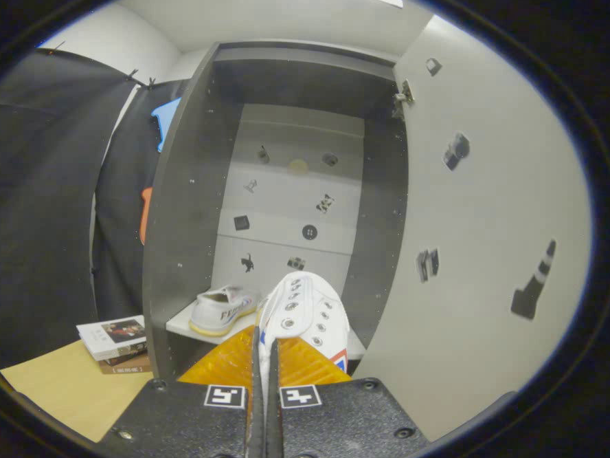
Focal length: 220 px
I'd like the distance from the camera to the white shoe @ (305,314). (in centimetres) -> 14.1 cm
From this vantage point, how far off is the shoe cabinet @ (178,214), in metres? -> 0.326 m
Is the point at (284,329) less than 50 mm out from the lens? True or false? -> False
